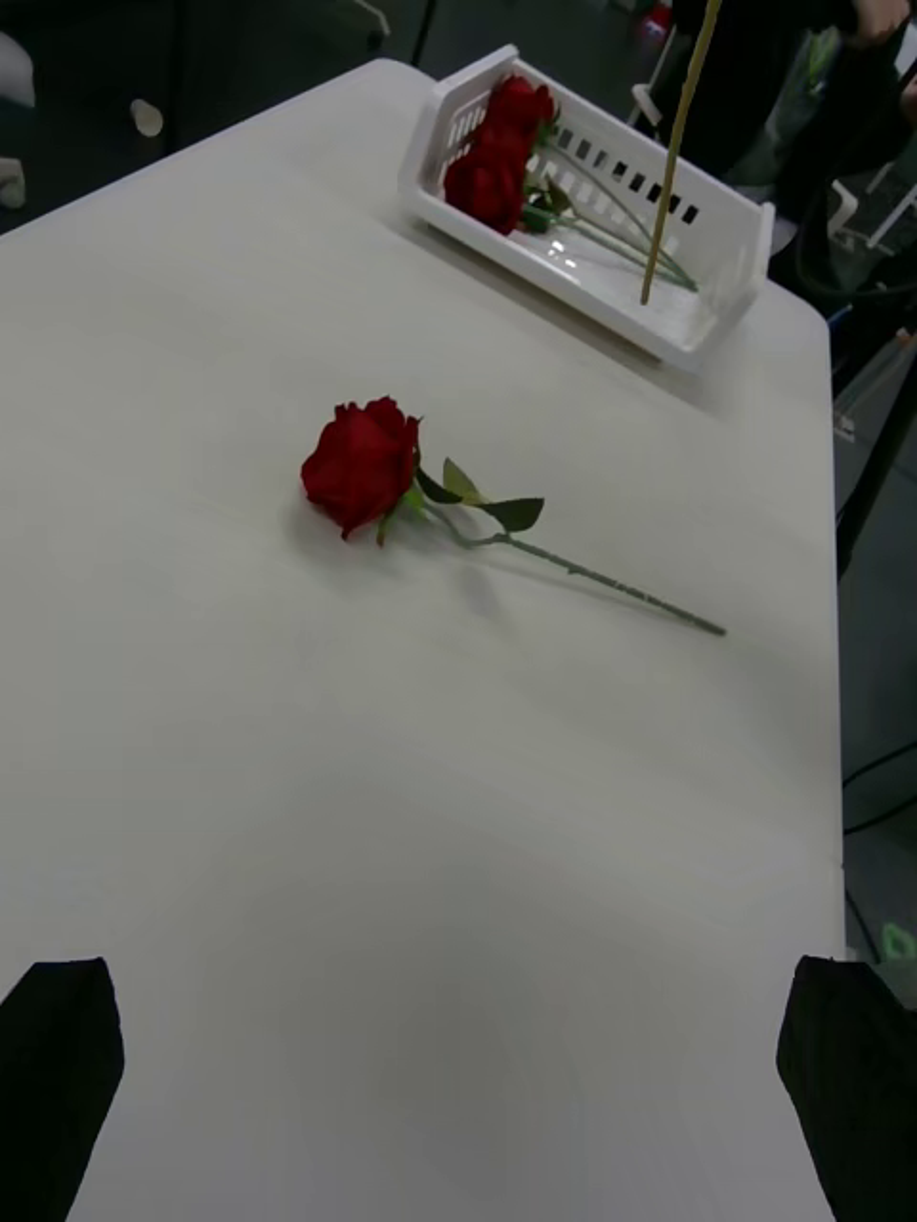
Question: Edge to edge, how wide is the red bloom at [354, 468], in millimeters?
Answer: 81 mm

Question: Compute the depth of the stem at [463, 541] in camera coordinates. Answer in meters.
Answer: 0.527 m

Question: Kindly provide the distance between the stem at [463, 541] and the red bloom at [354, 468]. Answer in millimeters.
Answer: 101 mm

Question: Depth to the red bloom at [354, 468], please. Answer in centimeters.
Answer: 46.4 cm

